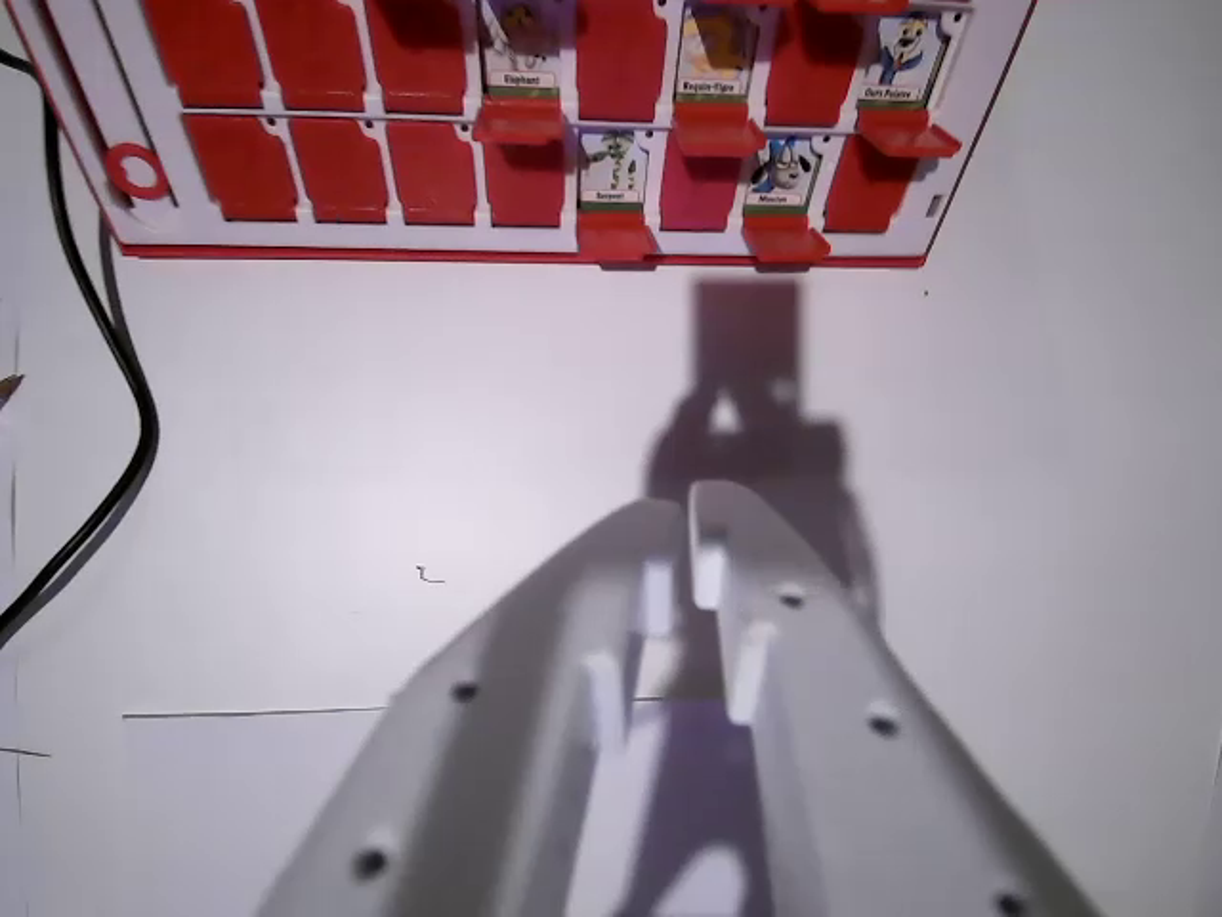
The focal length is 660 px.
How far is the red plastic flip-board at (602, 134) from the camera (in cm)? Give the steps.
Actual size ≈ 30.4 cm
Edges: (67, 134), (978, 134)
Size in pixels = 978 - 67 = 911 px
Depth = focal length × actual size / size in pixels = 660 × 30.4 / 911 = 22.0 cm
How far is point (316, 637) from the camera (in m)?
0.253
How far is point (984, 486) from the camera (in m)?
0.275
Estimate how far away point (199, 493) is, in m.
0.251
